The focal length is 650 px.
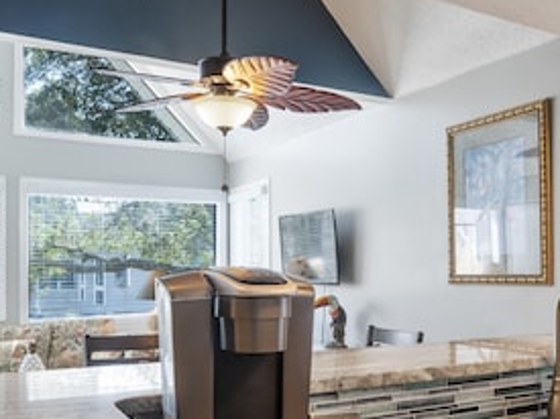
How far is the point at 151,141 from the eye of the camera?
6.38m

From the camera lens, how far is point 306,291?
1055mm

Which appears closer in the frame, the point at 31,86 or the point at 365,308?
the point at 365,308

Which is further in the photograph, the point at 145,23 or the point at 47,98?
the point at 47,98

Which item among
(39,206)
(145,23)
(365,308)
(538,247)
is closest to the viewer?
(538,247)

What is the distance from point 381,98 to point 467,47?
80 cm

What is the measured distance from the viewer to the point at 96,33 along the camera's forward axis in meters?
3.53

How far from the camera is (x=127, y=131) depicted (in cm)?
629

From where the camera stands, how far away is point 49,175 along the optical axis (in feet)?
19.3

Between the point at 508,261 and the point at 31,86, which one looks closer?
the point at 508,261

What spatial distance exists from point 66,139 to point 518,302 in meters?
4.25

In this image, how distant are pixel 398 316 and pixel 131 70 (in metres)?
3.35

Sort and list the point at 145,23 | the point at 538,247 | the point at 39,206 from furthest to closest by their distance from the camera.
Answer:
the point at 39,206, the point at 145,23, the point at 538,247

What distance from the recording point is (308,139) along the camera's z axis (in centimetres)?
532

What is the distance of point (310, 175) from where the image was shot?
17.3 ft

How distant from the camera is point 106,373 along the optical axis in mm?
1503

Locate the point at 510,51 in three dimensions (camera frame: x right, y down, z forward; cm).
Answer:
(119, -80, 336)

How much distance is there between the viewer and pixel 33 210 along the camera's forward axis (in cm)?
583

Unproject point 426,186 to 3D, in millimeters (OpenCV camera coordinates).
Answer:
(906, -138, 3952)

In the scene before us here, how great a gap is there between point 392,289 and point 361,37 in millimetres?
1625

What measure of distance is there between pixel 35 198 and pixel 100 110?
97 cm

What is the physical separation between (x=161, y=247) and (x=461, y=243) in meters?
3.51

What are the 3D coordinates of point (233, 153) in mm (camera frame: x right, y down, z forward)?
(-431, -516, 6476)
